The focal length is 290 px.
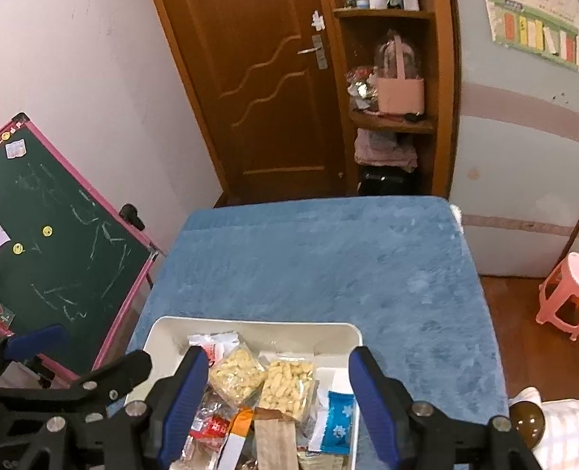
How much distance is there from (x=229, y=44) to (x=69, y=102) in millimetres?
899

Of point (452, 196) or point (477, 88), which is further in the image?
point (452, 196)

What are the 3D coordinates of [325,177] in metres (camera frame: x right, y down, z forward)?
(0.226, -0.368, 1.812)

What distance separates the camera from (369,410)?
0.083 meters

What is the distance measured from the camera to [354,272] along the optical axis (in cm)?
52.6

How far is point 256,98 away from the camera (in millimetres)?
1538

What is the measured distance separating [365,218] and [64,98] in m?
1.143

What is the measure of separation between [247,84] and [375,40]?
0.732 m

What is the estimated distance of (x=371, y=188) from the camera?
1.316 meters

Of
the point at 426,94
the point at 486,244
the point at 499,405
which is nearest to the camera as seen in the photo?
the point at 499,405

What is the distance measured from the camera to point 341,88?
138.6 cm

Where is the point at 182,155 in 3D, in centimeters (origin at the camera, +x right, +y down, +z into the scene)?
(-60.3, -47.1, 154.8)

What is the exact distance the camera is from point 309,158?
5.766 ft

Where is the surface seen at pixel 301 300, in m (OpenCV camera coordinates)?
(0.022, 0.115, 0.499)

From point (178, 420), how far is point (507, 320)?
4.721 feet

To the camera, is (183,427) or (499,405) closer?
(183,427)

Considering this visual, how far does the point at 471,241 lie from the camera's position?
3.621ft

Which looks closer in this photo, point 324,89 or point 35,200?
point 35,200

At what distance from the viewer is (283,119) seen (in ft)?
5.269

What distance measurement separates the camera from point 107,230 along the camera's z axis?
773 mm

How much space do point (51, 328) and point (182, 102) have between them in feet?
5.447

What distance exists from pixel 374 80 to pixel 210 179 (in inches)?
47.18

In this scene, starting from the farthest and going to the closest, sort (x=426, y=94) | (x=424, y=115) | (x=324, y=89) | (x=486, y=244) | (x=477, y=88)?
(x=324, y=89) → (x=486, y=244) → (x=424, y=115) → (x=426, y=94) → (x=477, y=88)
